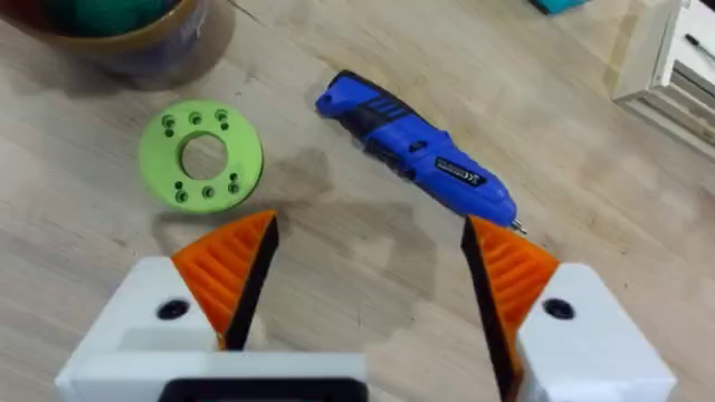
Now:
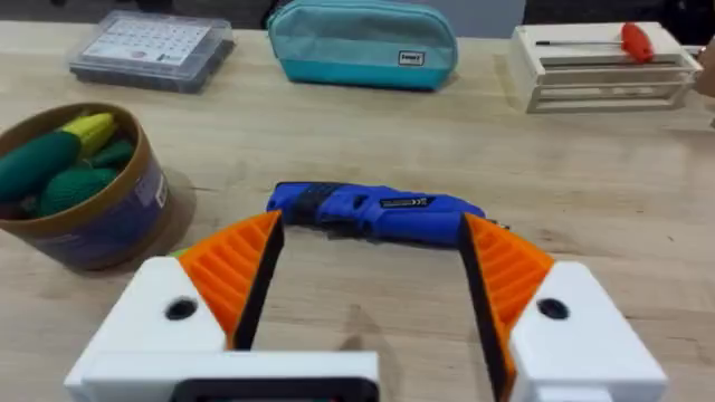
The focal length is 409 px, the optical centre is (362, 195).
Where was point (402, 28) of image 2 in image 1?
out of view
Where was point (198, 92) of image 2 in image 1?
out of view
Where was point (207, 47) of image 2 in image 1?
out of view
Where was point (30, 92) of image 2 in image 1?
out of view
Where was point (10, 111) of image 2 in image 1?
out of view
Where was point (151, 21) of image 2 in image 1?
out of view
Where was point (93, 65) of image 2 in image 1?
out of view
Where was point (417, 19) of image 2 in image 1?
out of view
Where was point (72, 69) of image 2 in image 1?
out of view
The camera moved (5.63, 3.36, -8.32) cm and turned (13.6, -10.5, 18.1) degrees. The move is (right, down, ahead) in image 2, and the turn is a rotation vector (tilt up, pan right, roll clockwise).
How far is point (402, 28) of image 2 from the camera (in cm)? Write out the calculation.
In image 1: out of view, so can't triangulate
Estimated depth ≈ 40.1 cm
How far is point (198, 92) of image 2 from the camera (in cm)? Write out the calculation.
In image 1: out of view, so can't triangulate
Estimated depth ≈ 45.2 cm
